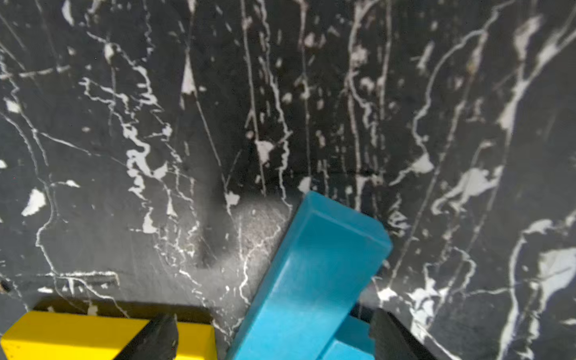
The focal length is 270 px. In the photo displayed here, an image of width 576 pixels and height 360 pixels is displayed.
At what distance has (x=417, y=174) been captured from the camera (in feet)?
0.308

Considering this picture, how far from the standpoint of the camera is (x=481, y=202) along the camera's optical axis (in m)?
0.097

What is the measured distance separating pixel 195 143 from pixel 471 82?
9.0 centimetres

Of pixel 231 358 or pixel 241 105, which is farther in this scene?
pixel 231 358

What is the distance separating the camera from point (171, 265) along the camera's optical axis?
11.2 cm

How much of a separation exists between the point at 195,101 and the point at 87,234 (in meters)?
0.072

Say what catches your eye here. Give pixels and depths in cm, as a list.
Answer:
- teal block (301, 294): 9.7 cm

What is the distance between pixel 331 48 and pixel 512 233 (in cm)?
8.9

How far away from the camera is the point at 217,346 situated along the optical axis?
0.128 meters

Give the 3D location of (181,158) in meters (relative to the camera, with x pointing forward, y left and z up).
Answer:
(0.095, 0.039, 0.007)

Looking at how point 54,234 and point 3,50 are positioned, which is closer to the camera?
point 3,50

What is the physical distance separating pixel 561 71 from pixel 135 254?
0.158 meters

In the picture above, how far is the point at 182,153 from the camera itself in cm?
9.5

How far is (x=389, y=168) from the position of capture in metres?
0.094

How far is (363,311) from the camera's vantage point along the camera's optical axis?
11.7 cm

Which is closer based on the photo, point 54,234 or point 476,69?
point 476,69

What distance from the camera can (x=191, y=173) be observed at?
9.7 cm

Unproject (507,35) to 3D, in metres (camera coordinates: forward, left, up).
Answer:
(0.078, -0.062, 0.039)
